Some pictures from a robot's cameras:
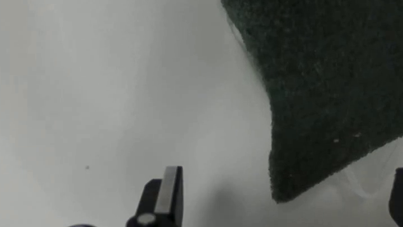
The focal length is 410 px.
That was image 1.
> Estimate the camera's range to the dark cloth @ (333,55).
21.6cm
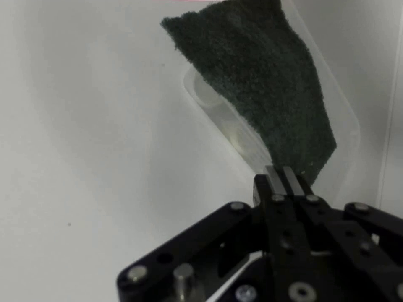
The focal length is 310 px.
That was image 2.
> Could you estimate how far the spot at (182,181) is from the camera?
23.6cm
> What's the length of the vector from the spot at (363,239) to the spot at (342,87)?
35.6cm
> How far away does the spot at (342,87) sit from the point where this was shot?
40.1cm
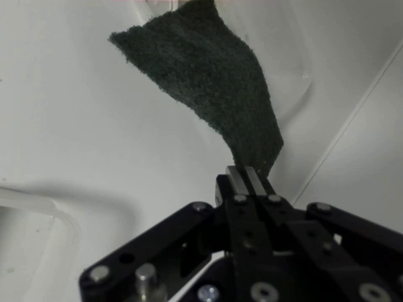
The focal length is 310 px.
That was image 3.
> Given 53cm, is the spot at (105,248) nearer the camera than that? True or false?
True
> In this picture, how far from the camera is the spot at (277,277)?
8.0cm
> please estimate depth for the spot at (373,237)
10.9cm
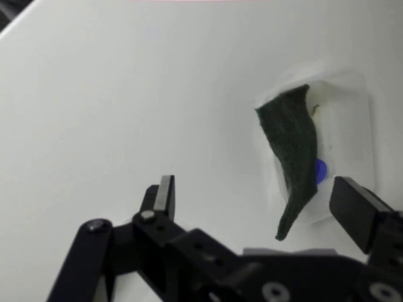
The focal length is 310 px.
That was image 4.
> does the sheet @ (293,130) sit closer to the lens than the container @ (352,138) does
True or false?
True
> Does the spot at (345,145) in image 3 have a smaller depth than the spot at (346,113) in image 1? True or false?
False
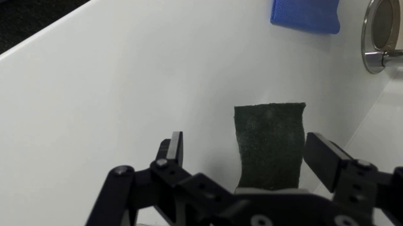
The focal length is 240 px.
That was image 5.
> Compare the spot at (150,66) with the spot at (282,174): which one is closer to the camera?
The spot at (150,66)
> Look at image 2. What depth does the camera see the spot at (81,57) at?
20.2cm
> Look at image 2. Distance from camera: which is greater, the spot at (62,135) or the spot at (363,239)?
The spot at (62,135)
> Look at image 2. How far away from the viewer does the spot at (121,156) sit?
21.1cm
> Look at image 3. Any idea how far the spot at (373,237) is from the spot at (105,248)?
25.5cm
